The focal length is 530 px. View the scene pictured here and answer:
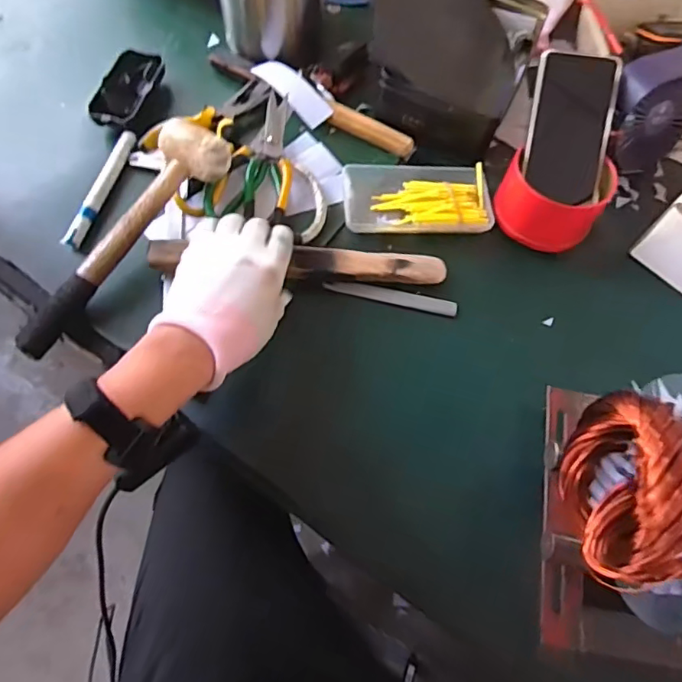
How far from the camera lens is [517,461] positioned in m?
0.51

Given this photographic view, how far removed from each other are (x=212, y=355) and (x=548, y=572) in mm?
297

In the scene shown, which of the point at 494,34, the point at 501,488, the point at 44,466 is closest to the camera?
the point at 44,466

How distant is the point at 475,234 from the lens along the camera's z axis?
54.2cm

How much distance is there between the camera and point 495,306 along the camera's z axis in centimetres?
51.5

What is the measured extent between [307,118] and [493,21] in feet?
0.88

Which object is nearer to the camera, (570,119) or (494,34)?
(570,119)

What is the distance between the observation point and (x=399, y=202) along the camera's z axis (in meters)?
0.55

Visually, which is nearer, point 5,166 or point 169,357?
point 169,357

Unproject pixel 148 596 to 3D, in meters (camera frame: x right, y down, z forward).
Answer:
(-0.194, 0.258, 0.535)

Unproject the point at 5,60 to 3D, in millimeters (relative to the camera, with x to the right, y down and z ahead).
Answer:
(-389, -326, 614)

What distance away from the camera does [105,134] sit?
57.4 cm

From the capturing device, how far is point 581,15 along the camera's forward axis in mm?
666

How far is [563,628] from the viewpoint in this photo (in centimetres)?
38.5

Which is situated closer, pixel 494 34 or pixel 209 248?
pixel 209 248

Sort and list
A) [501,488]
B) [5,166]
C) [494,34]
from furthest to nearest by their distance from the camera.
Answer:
[494,34] → [5,166] → [501,488]

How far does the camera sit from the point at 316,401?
0.49 m

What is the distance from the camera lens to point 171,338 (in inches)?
15.16

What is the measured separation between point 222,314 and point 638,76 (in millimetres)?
463

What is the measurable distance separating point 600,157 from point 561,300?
5.69 inches

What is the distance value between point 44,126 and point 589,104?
581mm

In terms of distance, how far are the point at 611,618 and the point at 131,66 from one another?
2.333 feet

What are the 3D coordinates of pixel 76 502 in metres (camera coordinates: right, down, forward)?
(-0.174, 0.107, 0.350)
